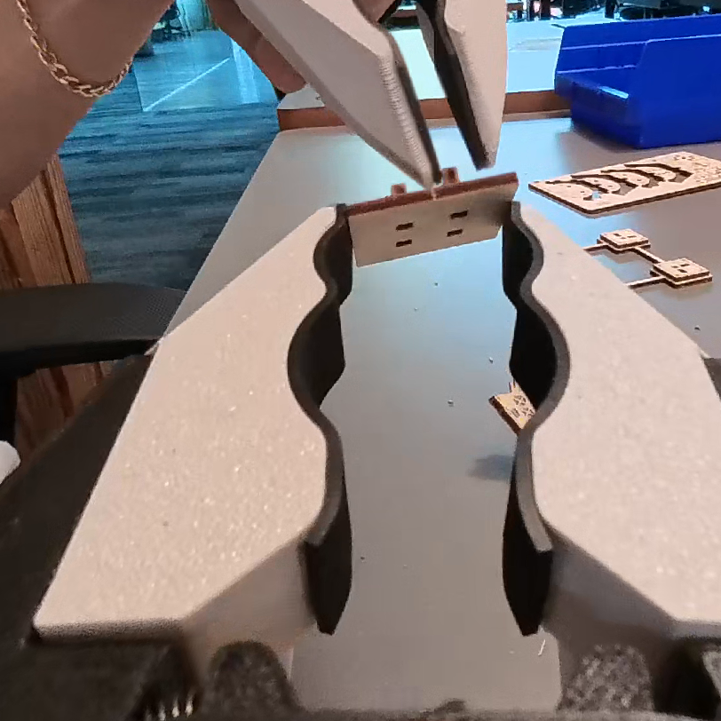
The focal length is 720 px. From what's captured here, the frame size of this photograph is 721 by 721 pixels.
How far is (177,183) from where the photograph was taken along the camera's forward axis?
3460 millimetres

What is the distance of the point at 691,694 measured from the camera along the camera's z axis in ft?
0.211

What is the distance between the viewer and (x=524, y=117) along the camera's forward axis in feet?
2.735

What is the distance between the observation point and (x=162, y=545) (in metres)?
0.074

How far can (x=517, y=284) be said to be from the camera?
0.124 meters

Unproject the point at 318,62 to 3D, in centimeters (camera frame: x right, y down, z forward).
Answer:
(-0.8, -6.3, 14.3)

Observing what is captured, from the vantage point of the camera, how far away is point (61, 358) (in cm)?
48.9

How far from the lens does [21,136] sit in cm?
31.2

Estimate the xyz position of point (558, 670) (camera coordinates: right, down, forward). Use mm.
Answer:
(55, 81, 200)

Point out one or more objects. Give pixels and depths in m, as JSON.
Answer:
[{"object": "small square wooden plate", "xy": [425, 233], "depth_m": 0.140}]

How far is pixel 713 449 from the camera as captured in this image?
0.256 ft
